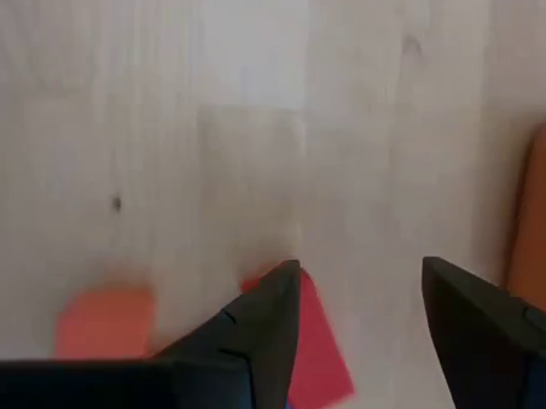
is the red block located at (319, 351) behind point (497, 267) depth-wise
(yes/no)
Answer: no
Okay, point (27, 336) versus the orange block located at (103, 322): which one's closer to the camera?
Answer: the orange block located at (103, 322)
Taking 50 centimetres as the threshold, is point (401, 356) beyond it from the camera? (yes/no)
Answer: no
